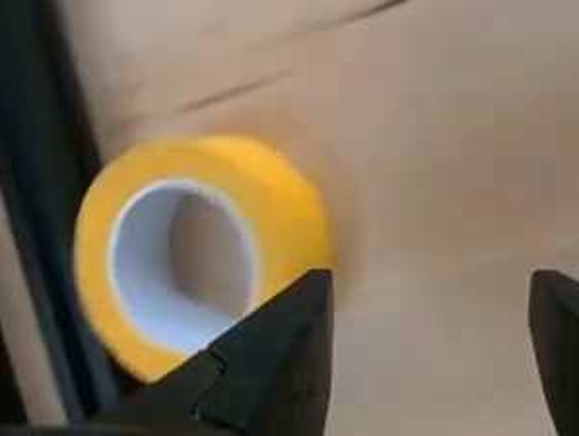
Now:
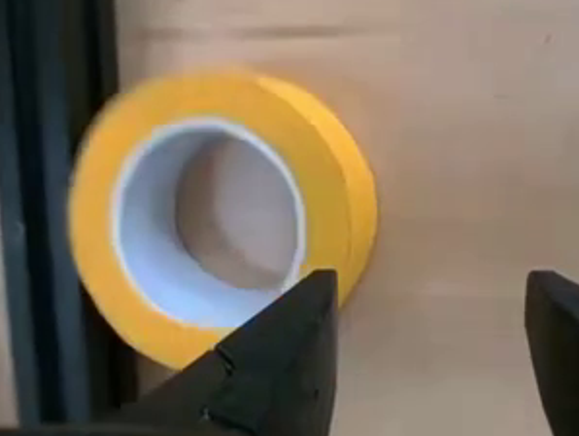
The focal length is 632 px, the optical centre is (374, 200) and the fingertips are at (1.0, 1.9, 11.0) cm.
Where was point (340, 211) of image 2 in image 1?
[286, 231]
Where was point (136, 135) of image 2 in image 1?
[115, 205]
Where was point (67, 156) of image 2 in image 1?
[68, 234]
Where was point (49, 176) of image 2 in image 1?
[60, 253]
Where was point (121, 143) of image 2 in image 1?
[104, 214]
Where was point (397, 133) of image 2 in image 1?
[333, 153]
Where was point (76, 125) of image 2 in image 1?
[71, 207]
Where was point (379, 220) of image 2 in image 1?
[333, 234]
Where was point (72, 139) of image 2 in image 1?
[70, 218]
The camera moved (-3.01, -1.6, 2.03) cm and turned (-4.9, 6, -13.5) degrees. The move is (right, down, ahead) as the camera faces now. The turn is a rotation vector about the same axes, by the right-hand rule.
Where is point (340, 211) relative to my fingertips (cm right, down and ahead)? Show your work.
Match in image 1: (286, 231)
Lens distortion: small
With the camera's turn undone = (286, 231) rotated by (4.9, -6, 13.5) degrees = (219, 148)
Shift in x = 219 - 340 = -121 px
Pixels from centre = 219 - 374 = -155 px
Depth = (focal length * move right - pixels from centre * move ahead) / shift = (632 * (-3.01) - (-155) * 2.03) / (-121) = (-1902.32 - (-314.65)) / (-121) = -1587.67 / (-121) = 13.1 cm
Right of the camera = (x - centre x) * depth / focal length = (340 - 374) * 13.1 / 632 = -0.7 cm
Down from the camera = (y - centre y) * depth / focal length = (211 - 200) * 13.1 / 632 = 0.2 cm
From the fingertips = (right, down, depth) - fingertips = (-0.7, 0.2, 13.1) - (1.0, 1.9, 11.0) = (-1.7, -1.7, 2.1) cm
Would the fingertips close on that exact spot? no
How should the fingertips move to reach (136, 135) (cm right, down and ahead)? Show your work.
Match in image 1: (115, 205)
Lens distortion: small
With the camera's turn undone = (115, 205) rotated by (4.9, -6, 13.5) degrees = (45, 78)
Shift in x = 45 - 136 = -91 px
Pixels from centre = 45 - 374 = -329 px
Depth = (focal length * move right - pixels from centre * move ahead) / shift = (632 * (-3.01) - (-329) * 2.03) / (-91) = (-1902.32 - (-667.87)) / (-91) = -1234.45 / (-91) = 13.6 cm
Right of the camera = (x - centre x) * depth / focal length = (136 - 374) * 13.6 / 632 = -5.1 cm
Down from the camera = (y - centre y) * depth / focal length = (135 - 200) * 13.6 / 632 = -1.4 cm
From the fingertips = (right, down, depth) - fingertips = (-5.1, -1.4, 13.6) - (1.0, 1.9, 11.0) = (-6.1, -3.3, 2.6) cm
Would the fingertips close on that exact spot? no
